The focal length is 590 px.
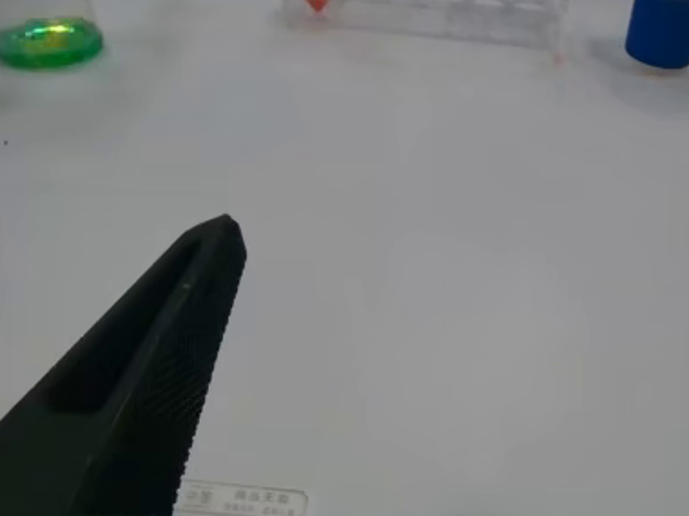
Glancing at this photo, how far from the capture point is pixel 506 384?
0.844ft

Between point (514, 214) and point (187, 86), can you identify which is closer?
point (514, 214)

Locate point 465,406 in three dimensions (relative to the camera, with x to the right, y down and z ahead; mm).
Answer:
(53, 65, 250)

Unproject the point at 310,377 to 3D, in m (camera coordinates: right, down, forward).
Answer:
(-0.014, 0.053, 0.263)

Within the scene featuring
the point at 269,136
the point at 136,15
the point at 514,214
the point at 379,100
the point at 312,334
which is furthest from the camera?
the point at 136,15

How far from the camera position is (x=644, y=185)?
361 millimetres

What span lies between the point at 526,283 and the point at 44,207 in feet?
0.876

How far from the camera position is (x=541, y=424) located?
0.242 metres

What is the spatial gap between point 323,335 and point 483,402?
80 millimetres

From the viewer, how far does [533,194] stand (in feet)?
1.163

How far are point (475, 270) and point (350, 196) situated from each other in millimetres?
91

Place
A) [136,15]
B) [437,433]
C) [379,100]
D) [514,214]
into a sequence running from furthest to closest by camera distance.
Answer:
[136,15] > [379,100] > [514,214] > [437,433]

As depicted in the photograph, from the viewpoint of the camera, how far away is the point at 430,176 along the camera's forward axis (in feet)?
1.211

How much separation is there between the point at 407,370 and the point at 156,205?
177mm

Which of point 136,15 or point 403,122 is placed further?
point 136,15

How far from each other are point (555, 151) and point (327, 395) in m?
0.241

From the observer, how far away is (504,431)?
0.788ft

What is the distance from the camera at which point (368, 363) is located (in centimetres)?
26.8

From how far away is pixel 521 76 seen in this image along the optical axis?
0.463 m

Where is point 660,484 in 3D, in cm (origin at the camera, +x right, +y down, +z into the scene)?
(12.8, 9.2, 22.1)

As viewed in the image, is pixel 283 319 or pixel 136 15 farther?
pixel 136 15

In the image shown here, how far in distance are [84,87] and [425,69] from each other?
9.88 inches

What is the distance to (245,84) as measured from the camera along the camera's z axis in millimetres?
451
